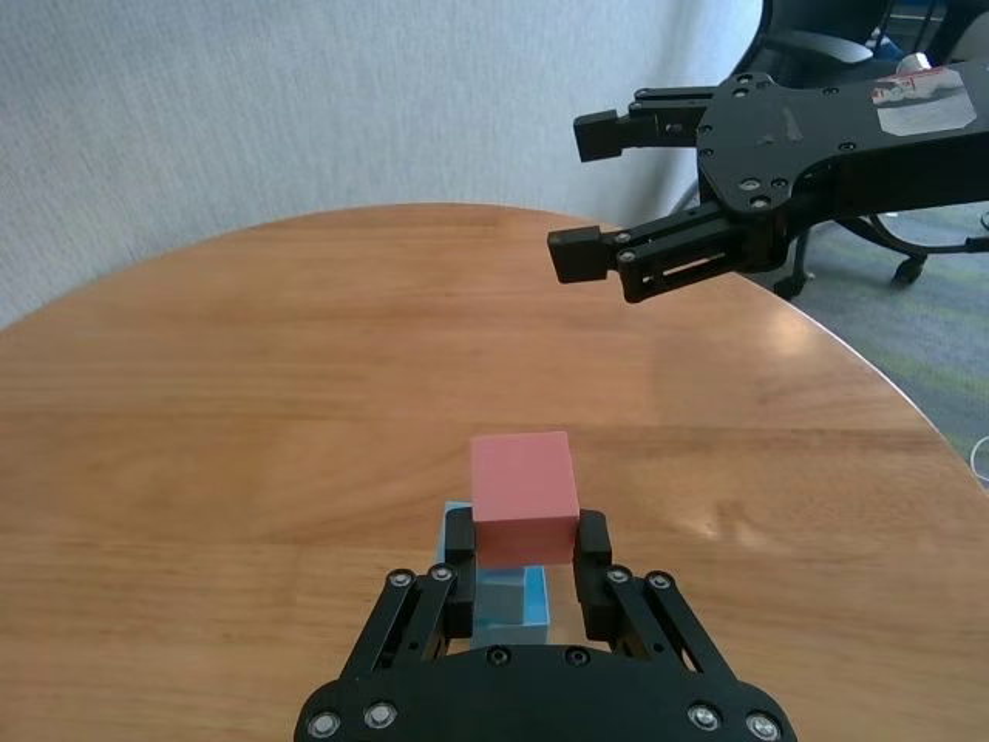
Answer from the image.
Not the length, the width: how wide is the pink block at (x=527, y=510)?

about 1.2 inches

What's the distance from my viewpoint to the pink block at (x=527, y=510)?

about 6.8 inches

